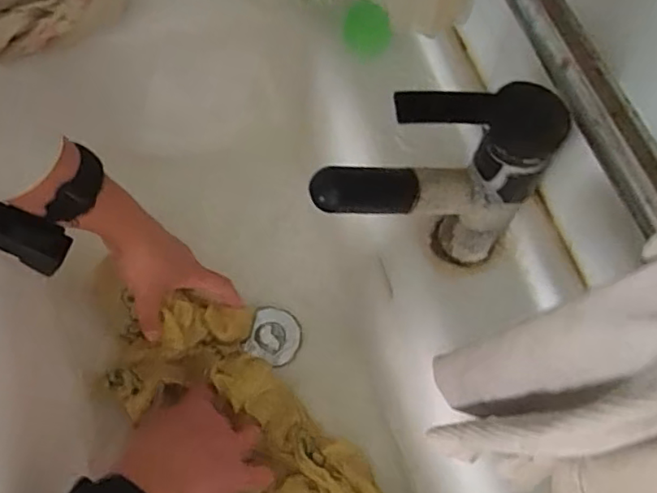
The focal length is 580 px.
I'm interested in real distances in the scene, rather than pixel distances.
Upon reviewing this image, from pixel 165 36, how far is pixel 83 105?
0.384 ft

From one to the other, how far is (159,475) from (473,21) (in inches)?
17.25

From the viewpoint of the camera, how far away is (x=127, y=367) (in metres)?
0.495

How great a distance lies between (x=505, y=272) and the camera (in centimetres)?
46.4

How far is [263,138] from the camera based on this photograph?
60.8cm

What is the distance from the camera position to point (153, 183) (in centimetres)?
62.6

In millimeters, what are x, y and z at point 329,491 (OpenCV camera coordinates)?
(0, 202, 475)

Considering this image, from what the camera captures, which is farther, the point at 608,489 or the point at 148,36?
the point at 148,36

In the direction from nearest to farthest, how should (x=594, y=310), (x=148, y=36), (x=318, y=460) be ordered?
(x=594, y=310) → (x=318, y=460) → (x=148, y=36)

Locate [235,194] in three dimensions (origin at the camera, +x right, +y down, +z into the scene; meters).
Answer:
(-0.102, -0.056, 0.621)

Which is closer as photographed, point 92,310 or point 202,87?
point 92,310

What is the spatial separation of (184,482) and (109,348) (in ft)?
0.529

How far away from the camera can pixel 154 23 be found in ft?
1.916

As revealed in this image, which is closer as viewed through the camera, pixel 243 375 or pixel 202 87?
pixel 243 375

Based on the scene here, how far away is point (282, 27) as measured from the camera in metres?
0.559

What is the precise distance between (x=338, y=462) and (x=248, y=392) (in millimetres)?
96

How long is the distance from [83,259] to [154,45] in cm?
23.9

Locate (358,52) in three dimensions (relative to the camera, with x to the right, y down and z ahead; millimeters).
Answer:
(27, -176, 529)

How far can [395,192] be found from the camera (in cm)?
35.1

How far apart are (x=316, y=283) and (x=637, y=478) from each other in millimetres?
383

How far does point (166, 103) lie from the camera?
61.1 cm

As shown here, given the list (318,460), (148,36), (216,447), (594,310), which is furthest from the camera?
(148,36)

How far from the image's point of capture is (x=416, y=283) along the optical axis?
494 mm
